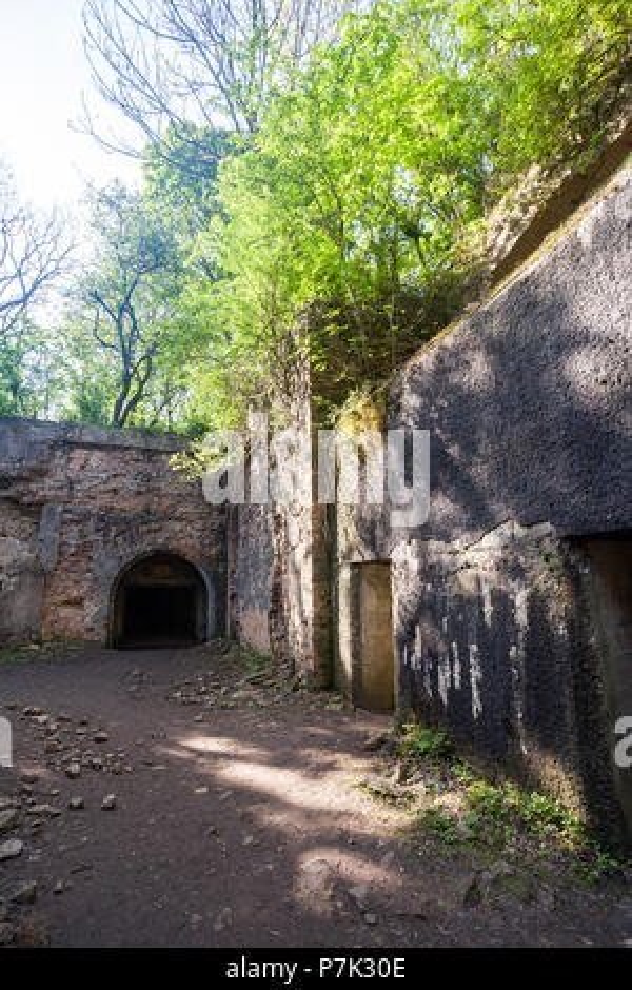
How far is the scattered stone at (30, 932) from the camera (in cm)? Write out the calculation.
Opposite edges: (14, 937), (49, 937)
True size ≈ 13.0 cm
Size in the image = 49 - 14 = 35 px
Focal length ≈ 500 px
Depth = focal length * true size / size in the image = 500 * 13.0 / 35 = 185.7 cm
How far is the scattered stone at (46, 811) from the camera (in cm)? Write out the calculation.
Opposite edges: (28, 810), (60, 810)
True size ≈ 18.6 cm
Size in the image = 60 - 28 = 32 px
Depth = focal length * true size / size in the image = 500 * 18.6 / 32 = 290.6 cm
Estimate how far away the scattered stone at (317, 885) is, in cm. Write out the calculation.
Opposite edges: (314, 856), (314, 908)
True size ≈ 23.5 cm
Size in the image = 908 - 856 = 52 px
Depth = focal length * true size / size in the image = 500 * 23.5 / 52 = 226.0 cm
